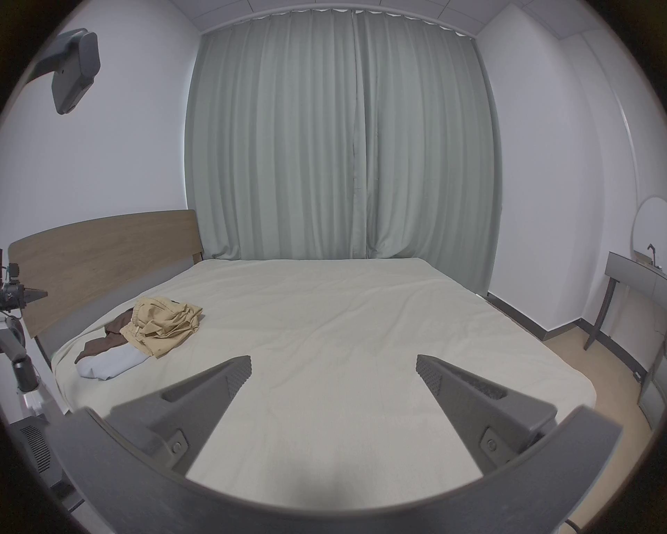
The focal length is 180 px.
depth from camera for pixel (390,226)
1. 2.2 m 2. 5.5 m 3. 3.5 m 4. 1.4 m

4.

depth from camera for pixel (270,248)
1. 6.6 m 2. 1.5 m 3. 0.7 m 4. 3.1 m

2.

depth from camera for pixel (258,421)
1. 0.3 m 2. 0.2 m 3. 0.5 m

1.

